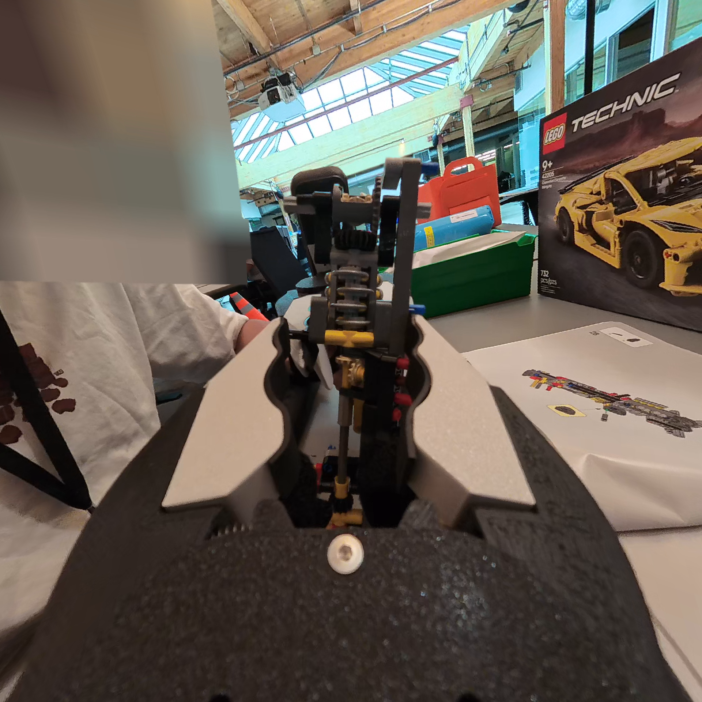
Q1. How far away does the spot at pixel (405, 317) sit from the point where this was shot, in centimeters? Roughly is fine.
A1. 13 cm

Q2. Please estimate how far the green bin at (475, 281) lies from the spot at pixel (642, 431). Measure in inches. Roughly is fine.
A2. 14 in

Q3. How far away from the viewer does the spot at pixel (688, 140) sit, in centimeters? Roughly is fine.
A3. 28 cm

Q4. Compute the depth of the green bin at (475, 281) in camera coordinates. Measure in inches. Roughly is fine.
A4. 21 in

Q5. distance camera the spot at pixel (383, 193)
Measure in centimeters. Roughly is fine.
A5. 14 cm

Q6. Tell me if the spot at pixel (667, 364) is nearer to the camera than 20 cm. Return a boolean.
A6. false

